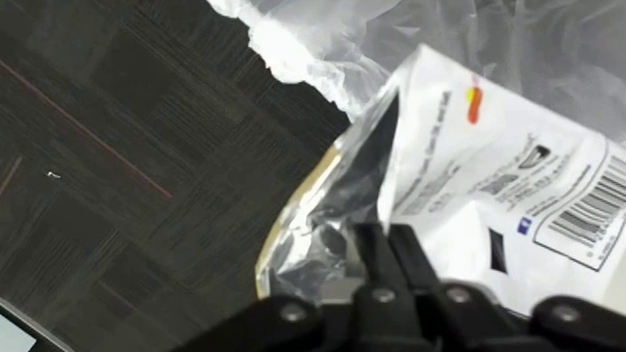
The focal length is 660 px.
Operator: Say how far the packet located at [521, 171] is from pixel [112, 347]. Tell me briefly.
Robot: Just about 2.273m.
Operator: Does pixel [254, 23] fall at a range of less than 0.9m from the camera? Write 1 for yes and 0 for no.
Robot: 1
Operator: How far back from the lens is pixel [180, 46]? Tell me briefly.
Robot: It's roughly 1.477m from the lens.
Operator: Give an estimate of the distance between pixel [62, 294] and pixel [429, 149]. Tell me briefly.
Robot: Approximately 2.191m.
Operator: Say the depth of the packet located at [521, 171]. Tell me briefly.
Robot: About 0.178m from the camera.
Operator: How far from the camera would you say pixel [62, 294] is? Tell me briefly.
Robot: About 2.136m from the camera.
